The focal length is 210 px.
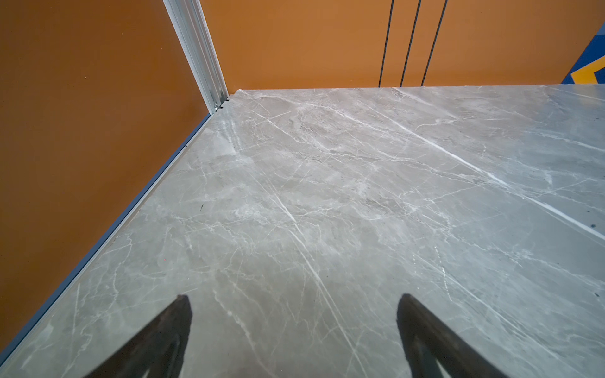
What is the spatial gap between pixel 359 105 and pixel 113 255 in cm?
37.1

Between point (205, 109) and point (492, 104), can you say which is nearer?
point (492, 104)

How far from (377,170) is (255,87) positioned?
1.085ft

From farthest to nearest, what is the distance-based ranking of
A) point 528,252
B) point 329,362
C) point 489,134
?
1. point 489,134
2. point 528,252
3. point 329,362

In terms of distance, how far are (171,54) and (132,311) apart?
1.222ft

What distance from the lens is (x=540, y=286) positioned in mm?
162

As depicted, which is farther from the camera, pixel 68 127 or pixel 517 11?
pixel 517 11

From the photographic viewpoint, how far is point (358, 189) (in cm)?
23.6

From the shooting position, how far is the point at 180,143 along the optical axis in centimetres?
39.1

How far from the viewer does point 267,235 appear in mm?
209

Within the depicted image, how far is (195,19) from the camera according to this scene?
1.211 ft

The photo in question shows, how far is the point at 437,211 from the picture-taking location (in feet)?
0.69

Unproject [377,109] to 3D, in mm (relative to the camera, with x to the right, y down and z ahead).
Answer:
(117, -118, 338)

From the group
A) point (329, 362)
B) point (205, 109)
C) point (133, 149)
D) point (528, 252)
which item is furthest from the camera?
point (205, 109)

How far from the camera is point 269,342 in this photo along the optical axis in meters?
0.15

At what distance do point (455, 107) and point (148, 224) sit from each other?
1.420ft

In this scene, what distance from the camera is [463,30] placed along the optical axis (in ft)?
1.09

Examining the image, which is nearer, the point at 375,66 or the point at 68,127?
the point at 68,127

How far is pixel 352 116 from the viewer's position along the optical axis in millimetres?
331

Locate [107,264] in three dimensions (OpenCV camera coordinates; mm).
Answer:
(-193, 69, 204)

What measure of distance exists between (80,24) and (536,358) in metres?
0.49

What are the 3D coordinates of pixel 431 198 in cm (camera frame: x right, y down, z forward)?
(12.9, 0.8, 22.0)

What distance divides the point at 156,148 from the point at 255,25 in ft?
0.86
